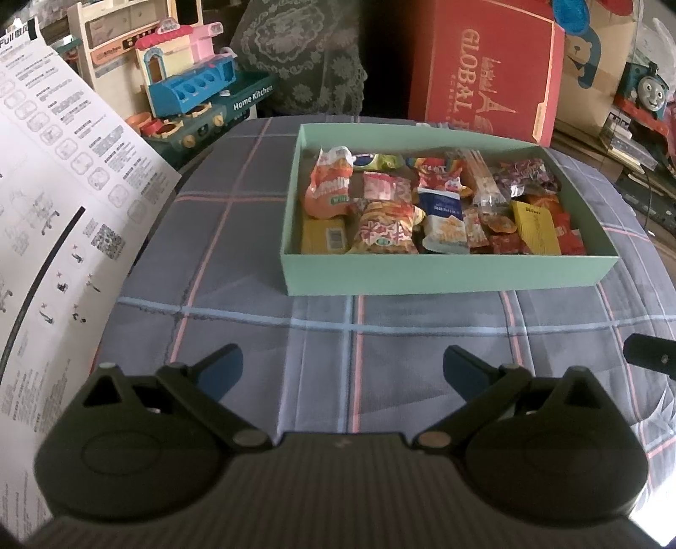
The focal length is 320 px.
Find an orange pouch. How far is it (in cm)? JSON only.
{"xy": [332, 185], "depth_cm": 34.9}
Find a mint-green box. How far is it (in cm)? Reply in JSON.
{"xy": [447, 275], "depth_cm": 27.2}
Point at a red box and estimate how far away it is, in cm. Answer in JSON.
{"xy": [486, 80], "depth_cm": 52.6}
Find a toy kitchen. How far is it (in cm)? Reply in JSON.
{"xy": [189, 89], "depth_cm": 64.6}
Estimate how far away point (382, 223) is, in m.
0.275
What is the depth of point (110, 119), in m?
0.409
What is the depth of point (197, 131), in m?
0.632
